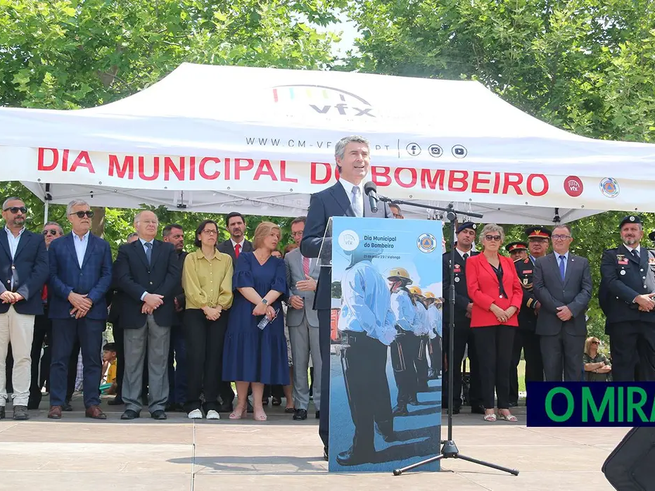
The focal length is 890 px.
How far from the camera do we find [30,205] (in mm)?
15607

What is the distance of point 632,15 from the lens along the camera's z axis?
17.9 meters

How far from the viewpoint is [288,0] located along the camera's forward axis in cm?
2105

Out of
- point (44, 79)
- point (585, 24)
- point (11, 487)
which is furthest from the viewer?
point (585, 24)

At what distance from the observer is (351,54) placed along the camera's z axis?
2040 cm

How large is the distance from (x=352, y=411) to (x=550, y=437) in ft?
9.25

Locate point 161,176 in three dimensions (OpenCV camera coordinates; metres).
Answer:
(-1.56, -0.65, 8.39)

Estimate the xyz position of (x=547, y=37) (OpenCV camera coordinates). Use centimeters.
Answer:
(420, -398, 1691)

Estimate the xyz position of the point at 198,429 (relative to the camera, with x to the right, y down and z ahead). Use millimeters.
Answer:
(-1093, 1553, 7508)

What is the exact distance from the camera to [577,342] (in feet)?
30.4

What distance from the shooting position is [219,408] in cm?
920

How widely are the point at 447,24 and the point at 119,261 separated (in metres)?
11.7

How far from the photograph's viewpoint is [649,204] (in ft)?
29.8

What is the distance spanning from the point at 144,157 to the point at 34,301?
1.66 m

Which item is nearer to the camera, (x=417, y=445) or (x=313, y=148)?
(x=417, y=445)

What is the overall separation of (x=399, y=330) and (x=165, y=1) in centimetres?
1427

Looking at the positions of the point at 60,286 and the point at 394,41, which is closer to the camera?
the point at 60,286

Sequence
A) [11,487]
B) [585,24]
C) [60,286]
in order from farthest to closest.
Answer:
[585,24] > [60,286] > [11,487]

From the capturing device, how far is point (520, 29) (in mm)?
17406

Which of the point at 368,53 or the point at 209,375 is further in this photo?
the point at 368,53

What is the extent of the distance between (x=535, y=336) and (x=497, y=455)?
15.3 feet

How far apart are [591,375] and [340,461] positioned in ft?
31.1

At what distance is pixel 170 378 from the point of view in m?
10.1
